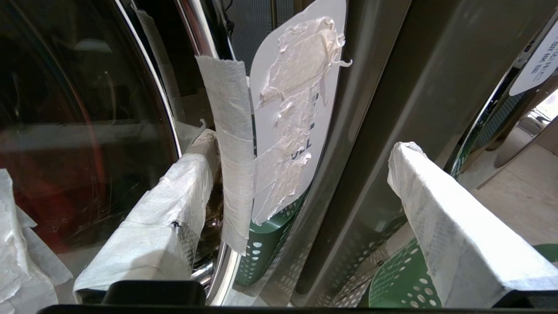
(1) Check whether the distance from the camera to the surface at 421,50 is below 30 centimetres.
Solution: Yep.
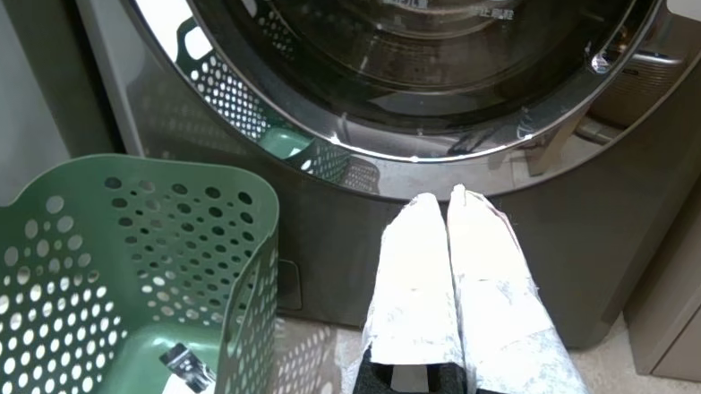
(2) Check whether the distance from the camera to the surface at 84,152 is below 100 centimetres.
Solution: Yep.
